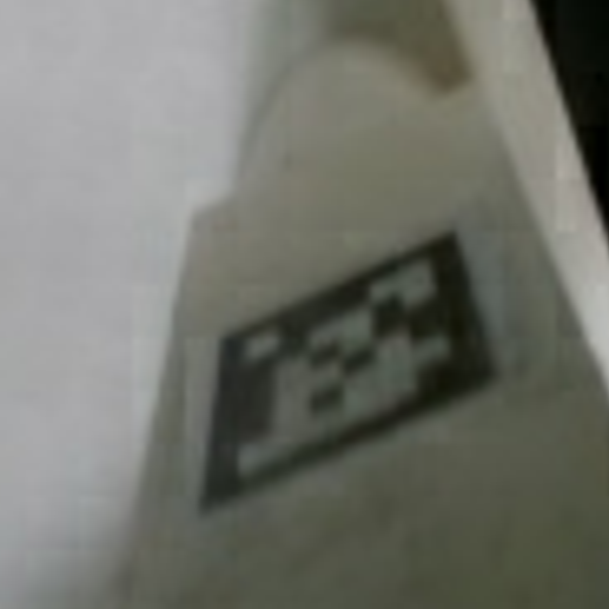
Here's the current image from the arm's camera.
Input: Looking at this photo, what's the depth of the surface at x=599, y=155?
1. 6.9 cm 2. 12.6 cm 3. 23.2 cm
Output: 2
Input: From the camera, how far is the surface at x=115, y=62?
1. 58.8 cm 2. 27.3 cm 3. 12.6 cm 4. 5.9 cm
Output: 3
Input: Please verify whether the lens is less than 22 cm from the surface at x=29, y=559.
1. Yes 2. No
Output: 1
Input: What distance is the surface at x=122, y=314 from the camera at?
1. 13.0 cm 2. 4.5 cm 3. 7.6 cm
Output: 1
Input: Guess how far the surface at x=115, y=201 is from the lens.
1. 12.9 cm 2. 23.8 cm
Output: 1
